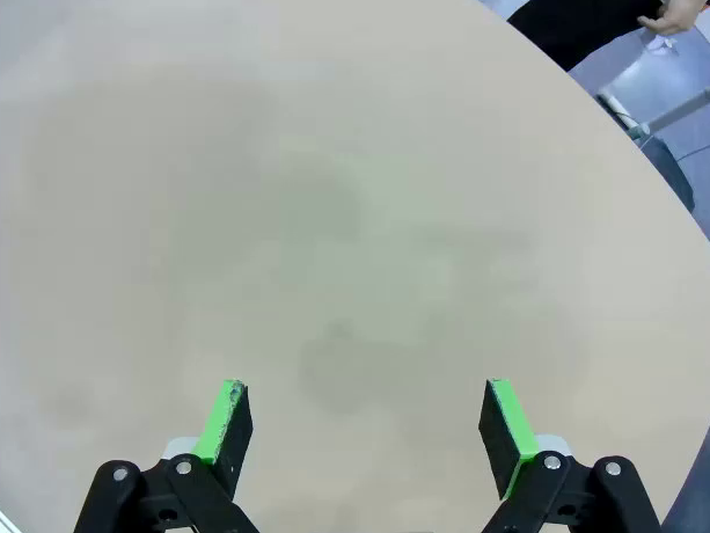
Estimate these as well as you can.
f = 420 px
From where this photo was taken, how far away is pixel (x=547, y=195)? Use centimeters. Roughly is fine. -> That's 30 centimeters.
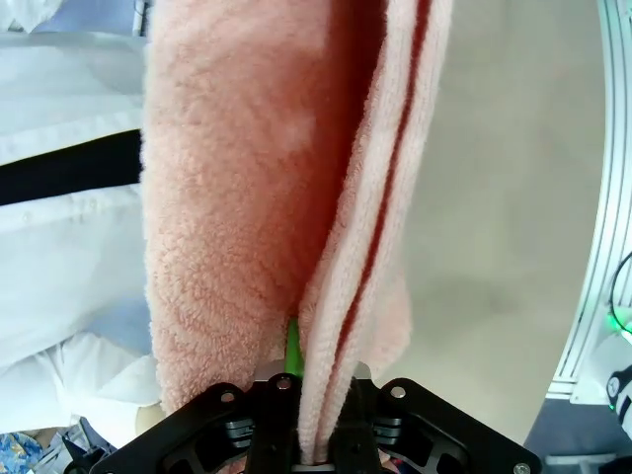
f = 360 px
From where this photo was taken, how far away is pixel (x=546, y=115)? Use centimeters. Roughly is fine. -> That's 41 centimeters.
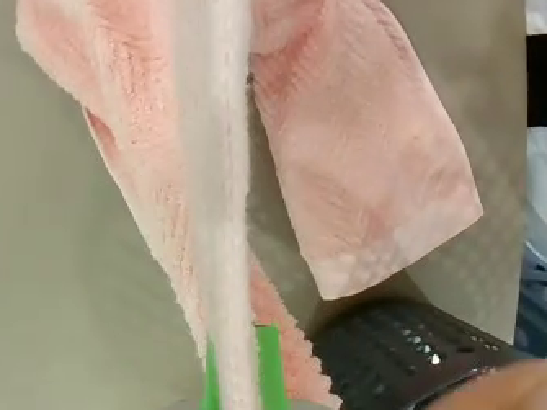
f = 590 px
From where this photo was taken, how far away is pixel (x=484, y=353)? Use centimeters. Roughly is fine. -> That's 40 centimeters.
